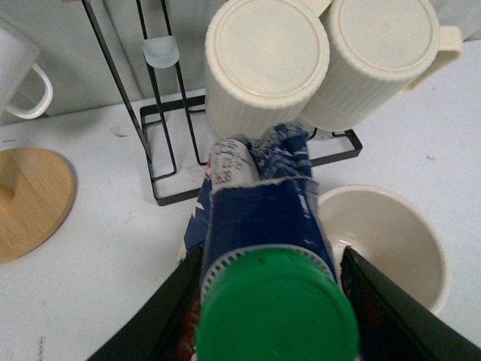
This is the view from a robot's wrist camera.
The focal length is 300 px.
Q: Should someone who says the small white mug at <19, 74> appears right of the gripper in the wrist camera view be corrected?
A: yes
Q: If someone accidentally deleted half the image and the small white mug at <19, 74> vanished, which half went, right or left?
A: left
